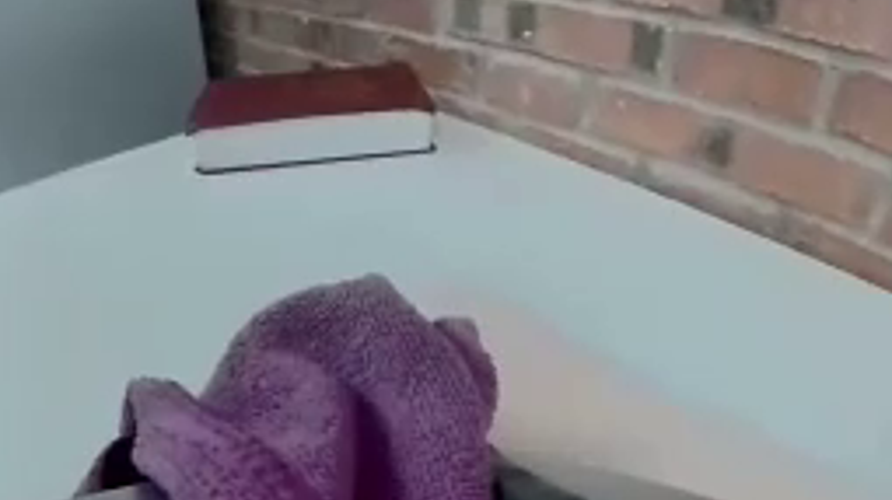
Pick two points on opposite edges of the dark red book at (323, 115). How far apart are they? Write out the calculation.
True span ≈ 21.7 cm
Endpoints: (190, 128), (430, 106)
Apparent span = √((430 - 190)² + (128 - 106)²) = 241 px
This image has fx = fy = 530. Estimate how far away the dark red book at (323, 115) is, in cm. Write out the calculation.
Distance from the camera = focal length · true span / apparent span = 530 · 21.7 / 241 = 47.7 cm
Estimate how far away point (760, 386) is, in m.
0.24
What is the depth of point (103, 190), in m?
0.44
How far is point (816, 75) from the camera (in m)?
0.30
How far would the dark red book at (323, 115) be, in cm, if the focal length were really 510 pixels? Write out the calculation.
Distance from the camera = focal length · true span / apparent span = 510 · 21.7 / 241 = 45.9 cm
